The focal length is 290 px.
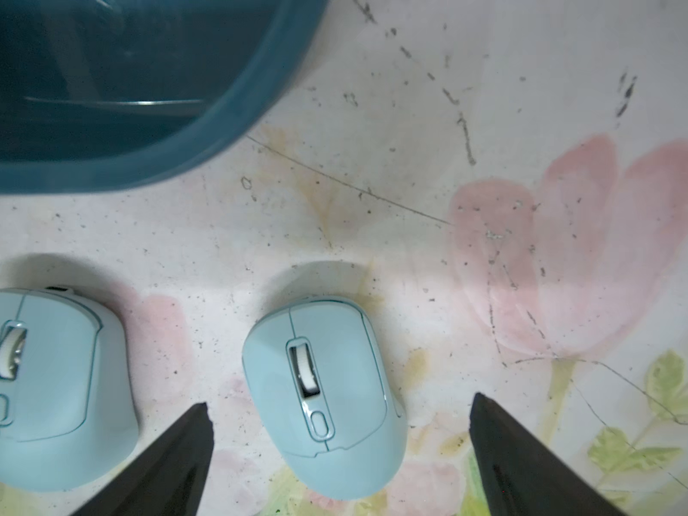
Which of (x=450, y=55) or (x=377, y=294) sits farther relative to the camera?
(x=377, y=294)

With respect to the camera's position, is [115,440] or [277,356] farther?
[115,440]

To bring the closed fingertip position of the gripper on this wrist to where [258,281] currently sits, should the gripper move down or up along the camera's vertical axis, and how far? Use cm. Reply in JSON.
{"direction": "up", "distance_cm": 3.9}

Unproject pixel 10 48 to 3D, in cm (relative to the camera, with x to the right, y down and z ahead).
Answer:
(-11.4, -6.7, 9.5)

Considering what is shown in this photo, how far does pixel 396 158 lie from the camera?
114 millimetres

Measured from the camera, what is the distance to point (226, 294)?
0.443 feet

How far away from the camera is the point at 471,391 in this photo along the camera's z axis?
0.156m

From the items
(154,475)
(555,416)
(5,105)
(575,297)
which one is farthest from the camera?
(555,416)

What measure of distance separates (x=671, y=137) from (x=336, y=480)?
187mm

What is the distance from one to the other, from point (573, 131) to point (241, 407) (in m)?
0.195

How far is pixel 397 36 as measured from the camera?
0.100 metres

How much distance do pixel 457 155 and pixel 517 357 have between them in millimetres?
101

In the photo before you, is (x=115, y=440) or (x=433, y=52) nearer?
(x=433, y=52)

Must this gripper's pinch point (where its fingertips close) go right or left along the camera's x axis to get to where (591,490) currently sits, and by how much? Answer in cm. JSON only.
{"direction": "right", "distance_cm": 5.2}

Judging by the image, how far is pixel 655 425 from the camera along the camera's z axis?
166 millimetres

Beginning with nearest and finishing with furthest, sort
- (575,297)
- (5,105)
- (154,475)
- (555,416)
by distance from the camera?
(154,475), (5,105), (575,297), (555,416)

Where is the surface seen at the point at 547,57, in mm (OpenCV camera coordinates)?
(72, -67, 103)

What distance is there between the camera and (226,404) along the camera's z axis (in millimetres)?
158

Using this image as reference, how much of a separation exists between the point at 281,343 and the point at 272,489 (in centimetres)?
12.4

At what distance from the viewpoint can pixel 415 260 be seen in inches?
5.12

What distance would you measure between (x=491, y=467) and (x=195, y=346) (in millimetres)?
132

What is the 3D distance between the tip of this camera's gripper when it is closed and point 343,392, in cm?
2.1

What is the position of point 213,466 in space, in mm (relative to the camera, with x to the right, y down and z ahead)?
(-79, 117, 175)

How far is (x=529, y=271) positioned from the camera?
0.133 metres

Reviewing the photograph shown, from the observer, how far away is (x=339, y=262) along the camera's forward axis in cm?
13.0

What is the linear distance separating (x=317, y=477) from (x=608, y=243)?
158mm

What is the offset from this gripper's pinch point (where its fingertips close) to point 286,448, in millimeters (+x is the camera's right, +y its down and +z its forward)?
(-24, 27, 29)
